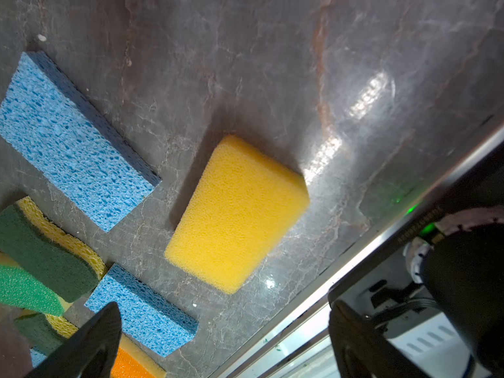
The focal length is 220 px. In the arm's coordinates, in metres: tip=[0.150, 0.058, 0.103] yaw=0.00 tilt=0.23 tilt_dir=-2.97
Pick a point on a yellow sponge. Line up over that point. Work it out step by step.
Yellow sponge: at (249, 201)
Going straight down, the gripper lands at: (242, 217)
Error right in the picture ≈ 0.004 m
Error up in the picture ≈ 0.012 m
Picture right, in the arm's axes = (cos(yaw), sin(yaw)) = (cos(0.00), sin(0.00)) = (1.000, 0.000)
Picture up, in the arm's axes = (-sin(yaw), cos(yaw)) = (0.000, 1.000)
Move = error right · picture right + error up · picture up = 0.004 · (1.000, 0.000) + 0.012 · (0.000, 1.000) = (0.004, 0.012) m
Target = tip + move = (0.150, 0.058) + (0.004, 0.012) = (0.154, 0.070) m
Distance to move = √(0.004² + 0.012²) = 0.013 m
Already lined up (within 0.02 m)? 0.013 < 0.02, so yes
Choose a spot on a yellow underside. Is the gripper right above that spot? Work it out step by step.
Yellow underside: at (70, 243)
Going straight down, the gripper lands at: (242, 217)
Error right in the picture ≈ -0.179 m
Error up in the picture ≈ -0.068 m
Picture right, in the arm's axes = (cos(yaw), sin(yaw)) = (cos(0.00), sin(0.00)) = (1.000, 0.000)
Picture up, in the arm's axes = (-sin(yaw), cos(yaw)) = (0.000, 1.000)
Move = error right · picture right + error up · picture up = -0.179 · (1.000, 0.000) + (-0.068) · (0.000, 1.000) = (-0.179, -0.068) m
Target = tip + move = (0.150, 0.058) + (-0.179, -0.068) = (-0.029, -0.010) m
Distance to move = √((-0.179)² + (-0.068)²) = 0.191 m
Lined up (within 0.02 m)? 0.191 ≥ 0.02, so no
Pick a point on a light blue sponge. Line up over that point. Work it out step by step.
Light blue sponge: at (49, 121)
Going straight down, the gripper lands at: (242, 217)
Error right in the picture ≈ -0.152 m
Error up in the picture ≈ 0.051 m
Picture right, in the arm's axes = (cos(yaw), sin(yaw)) = (cos(0.00), sin(0.00)) = (1.000, 0.000)
Picture up, in the arm's axes = (-sin(yaw), cos(yaw)) = (0.000, 1.000)
Move = error right · picture right + error up · picture up = -0.152 · (1.000, 0.000) + 0.051 · (0.000, 1.000) = (-0.152, 0.051) m
Target = tip + move = (0.150, 0.058) + (-0.152, 0.051) = (-0.002, 0.109) m
Distance to move = √((-0.152)² + 0.051²) = 0.160 m
Already lined up (within 0.02 m)? 0.160 ≥ 0.02, so no
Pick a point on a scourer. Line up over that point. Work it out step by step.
Scourer: at (9, 287)
Going straight down, the gripper lands at: (242, 217)
Error right in the picture ≈ -0.284 m
Error up in the picture ≈ -0.144 m
Picture right, in the arm's axes = (cos(yaw), sin(yaw)) = (cos(0.00), sin(0.00)) = (1.000, 0.000)
Picture up, in the arm's axes = (-sin(yaw), cos(yaw)) = (0.000, 1.000)
Move = error right · picture right + error up · picture up = -0.284 · (1.000, 0.000) + (-0.144) · (0.000, 1.000) = (-0.284, -0.144) m
Target = tip + move = (0.150, 0.058) + (-0.284, -0.144) = (-0.134, -0.086) m
Distance to move = √((-0.284)² + (-0.144)²) = 0.318 m
Already lined up (within 0.02 m)? 0.318 ≥ 0.02, so no
